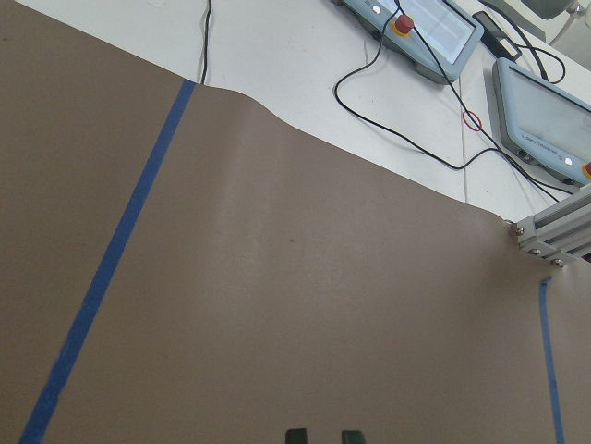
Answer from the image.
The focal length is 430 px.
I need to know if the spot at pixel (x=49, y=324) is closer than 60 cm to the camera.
Yes
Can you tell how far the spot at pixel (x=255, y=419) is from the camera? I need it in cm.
Its depth is about 27.7 cm.
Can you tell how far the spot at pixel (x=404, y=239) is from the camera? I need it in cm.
Looks like 40.1 cm.
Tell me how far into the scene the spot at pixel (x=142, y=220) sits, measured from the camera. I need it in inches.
That's 11.9 in.
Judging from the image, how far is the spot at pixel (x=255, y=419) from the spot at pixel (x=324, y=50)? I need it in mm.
About 542 mm, straight-line.
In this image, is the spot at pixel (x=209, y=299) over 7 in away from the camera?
Yes
